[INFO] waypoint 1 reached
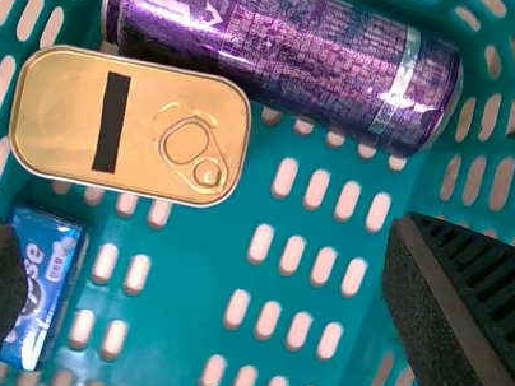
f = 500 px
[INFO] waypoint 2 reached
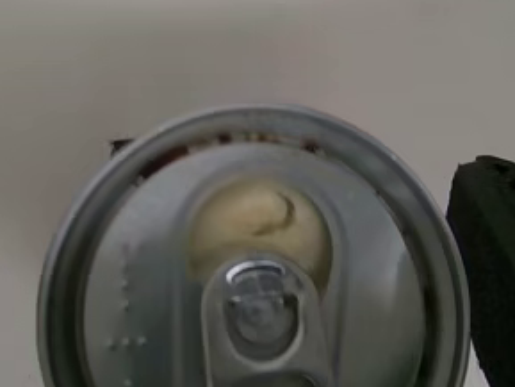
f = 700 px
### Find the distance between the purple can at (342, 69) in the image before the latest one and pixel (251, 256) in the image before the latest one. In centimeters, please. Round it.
11 cm

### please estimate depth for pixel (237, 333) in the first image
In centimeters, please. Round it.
27 cm

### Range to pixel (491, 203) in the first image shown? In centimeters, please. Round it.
21 cm

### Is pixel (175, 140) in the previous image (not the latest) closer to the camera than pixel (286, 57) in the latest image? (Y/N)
Y

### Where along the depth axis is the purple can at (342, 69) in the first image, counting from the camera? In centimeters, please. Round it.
21 cm

